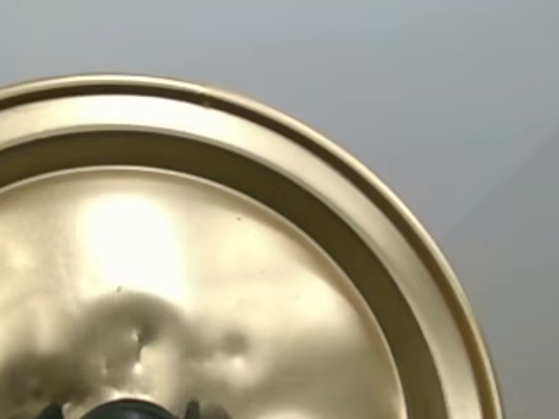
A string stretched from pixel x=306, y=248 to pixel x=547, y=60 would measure 44.1 centimetres.
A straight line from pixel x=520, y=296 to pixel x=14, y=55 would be 44.8 centimetres long.
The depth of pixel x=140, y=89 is 15.9 centimetres.
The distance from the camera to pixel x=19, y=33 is 39.7 centimetres.
